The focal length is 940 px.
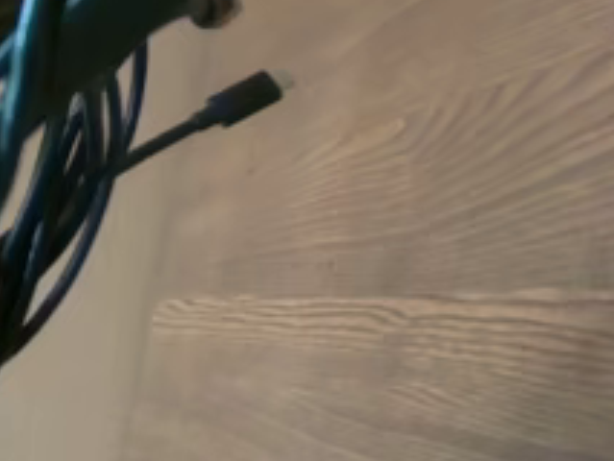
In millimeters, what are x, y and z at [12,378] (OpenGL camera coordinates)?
(-316, -159, -987)

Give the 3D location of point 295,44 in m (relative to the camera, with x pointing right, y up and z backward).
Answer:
(-0.012, 0.170, -0.854)

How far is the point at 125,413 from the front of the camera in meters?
1.04

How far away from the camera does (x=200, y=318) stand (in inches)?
35.58

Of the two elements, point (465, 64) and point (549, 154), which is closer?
point (549, 154)

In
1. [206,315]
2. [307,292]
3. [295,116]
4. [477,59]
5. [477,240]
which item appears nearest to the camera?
[477,240]

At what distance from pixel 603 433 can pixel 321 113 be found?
40.3cm

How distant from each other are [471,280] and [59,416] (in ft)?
2.03

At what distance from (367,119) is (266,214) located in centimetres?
16.3

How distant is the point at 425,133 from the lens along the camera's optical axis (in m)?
0.61

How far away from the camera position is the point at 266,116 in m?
0.87

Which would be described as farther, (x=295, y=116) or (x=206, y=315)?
(x=206, y=315)

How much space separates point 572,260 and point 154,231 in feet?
2.19

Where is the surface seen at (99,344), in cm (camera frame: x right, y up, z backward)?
(-23.1, -12.6, -103.1)

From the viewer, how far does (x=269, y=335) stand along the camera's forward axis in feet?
2.47

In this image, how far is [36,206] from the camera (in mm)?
234

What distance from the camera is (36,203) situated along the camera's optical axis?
234 millimetres

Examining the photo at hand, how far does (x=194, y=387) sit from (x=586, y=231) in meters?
0.50

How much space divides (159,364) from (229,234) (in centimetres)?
18.3

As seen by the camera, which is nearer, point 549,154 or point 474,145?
point 549,154

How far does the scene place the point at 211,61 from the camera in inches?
41.89

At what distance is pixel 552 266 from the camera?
1.572 ft

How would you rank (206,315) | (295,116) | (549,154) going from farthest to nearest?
(206,315) > (295,116) > (549,154)
